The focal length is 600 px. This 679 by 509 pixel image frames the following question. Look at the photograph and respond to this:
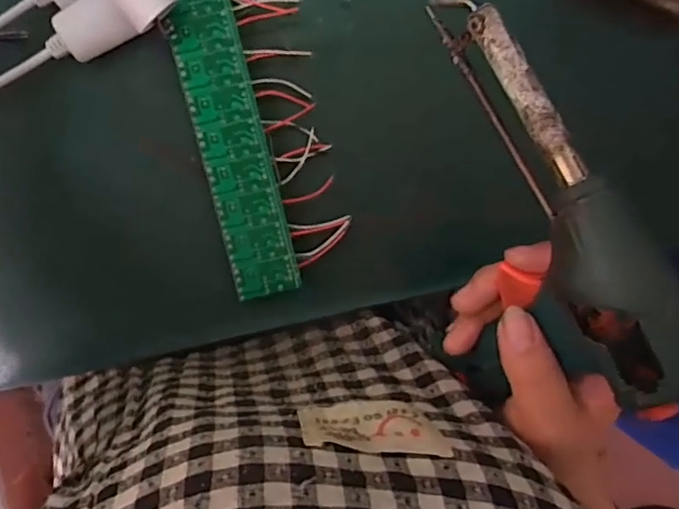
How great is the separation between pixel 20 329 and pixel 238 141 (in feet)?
0.612

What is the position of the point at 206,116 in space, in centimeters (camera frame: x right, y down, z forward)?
(-7.6, -7.9, 33.5)

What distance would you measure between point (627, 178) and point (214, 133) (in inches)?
13.08

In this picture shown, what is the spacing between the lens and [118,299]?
385 mm

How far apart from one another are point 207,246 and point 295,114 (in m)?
0.105

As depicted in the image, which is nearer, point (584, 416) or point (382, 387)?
point (584, 416)

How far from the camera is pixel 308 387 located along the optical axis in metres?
0.308

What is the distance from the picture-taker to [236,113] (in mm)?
335

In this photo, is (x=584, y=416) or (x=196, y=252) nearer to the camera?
(x=584, y=416)

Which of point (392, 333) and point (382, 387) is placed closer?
point (382, 387)

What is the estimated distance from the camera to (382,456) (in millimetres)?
237

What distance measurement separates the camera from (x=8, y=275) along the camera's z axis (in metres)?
0.365

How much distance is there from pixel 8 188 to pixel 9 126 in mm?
38

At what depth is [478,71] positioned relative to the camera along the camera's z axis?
268 millimetres

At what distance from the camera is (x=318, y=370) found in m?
0.329

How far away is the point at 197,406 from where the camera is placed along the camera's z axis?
10.74 inches

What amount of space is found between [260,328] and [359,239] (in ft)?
0.287

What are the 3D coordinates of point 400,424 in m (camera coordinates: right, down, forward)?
(0.025, 0.072, 0.256)

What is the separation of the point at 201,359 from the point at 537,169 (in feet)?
0.723

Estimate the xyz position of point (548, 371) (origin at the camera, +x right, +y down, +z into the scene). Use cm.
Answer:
(8.9, 5.0, 26.5)

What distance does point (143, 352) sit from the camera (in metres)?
0.384

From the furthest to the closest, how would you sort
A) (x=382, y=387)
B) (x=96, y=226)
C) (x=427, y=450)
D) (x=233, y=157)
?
(x=96, y=226), (x=233, y=157), (x=382, y=387), (x=427, y=450)

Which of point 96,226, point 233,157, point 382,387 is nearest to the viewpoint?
point 382,387
